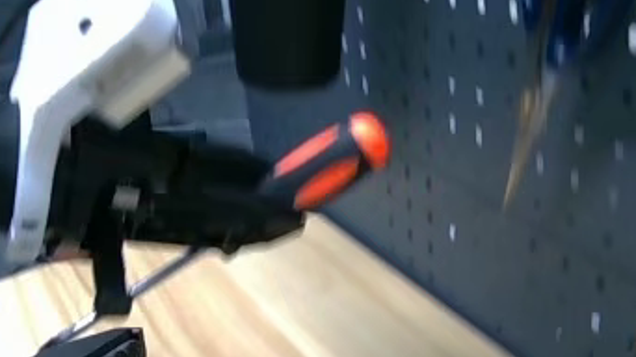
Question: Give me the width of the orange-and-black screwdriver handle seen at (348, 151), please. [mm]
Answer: 26

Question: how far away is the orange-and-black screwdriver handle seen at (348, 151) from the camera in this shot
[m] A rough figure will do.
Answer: 0.30

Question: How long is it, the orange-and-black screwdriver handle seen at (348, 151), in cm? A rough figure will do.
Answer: 5

